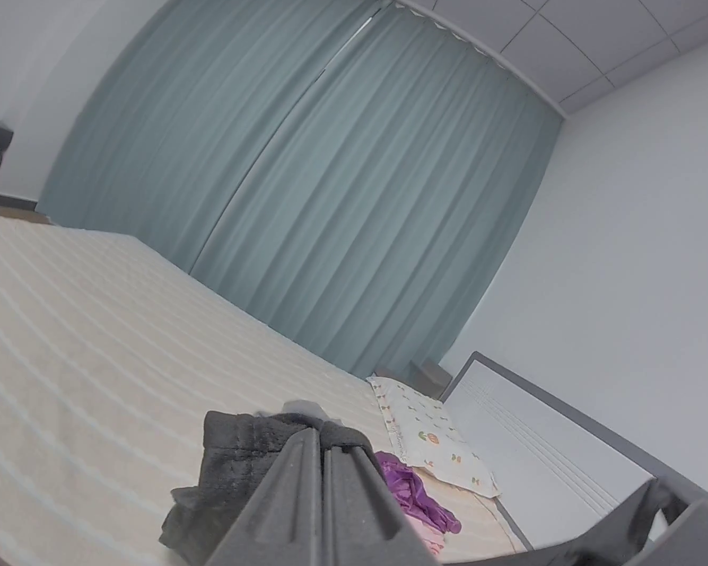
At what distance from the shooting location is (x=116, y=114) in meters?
1.382

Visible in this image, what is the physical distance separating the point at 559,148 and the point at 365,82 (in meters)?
1.511

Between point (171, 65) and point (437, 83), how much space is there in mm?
1901

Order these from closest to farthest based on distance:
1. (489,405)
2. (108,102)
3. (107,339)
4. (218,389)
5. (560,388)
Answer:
(107,339) → (218,389) → (560,388) → (489,405) → (108,102)

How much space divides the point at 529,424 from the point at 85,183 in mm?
2973

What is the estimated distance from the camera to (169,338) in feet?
2.116

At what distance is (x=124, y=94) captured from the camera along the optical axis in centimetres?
137.7

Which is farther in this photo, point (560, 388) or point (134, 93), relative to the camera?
point (134, 93)

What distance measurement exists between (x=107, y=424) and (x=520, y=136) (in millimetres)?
2546

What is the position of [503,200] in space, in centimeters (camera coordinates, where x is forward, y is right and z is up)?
(176.6, 104.0, 57.1)

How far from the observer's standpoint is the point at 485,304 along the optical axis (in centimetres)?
170.8

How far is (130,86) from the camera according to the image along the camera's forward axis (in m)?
1.378

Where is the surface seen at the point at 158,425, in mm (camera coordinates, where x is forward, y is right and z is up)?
(372, -338, -251)

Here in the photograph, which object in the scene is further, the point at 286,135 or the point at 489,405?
the point at 286,135

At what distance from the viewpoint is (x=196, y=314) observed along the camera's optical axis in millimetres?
909

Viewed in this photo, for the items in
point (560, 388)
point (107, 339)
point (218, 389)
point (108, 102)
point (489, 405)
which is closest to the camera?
point (107, 339)

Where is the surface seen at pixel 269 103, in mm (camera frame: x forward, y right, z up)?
(1533, -517, 1161)

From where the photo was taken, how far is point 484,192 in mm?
1747

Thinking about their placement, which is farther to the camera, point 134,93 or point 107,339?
point 134,93

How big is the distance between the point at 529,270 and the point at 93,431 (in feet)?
6.177

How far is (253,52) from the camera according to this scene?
1489 millimetres

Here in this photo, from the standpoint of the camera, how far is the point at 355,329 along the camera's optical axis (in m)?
1.699

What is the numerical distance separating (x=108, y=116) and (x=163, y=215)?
39.64 inches
